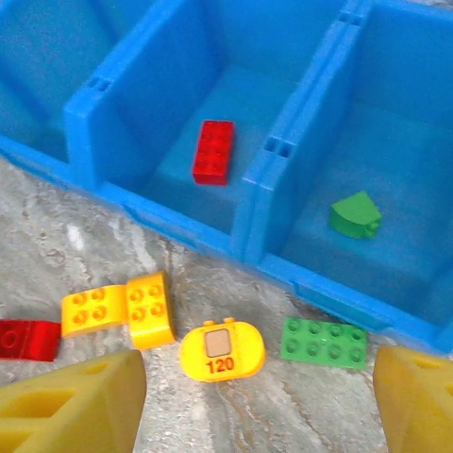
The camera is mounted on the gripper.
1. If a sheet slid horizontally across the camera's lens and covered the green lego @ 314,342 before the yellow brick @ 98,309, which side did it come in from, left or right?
Right
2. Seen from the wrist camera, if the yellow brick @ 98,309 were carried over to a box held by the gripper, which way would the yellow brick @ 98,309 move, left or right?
Right
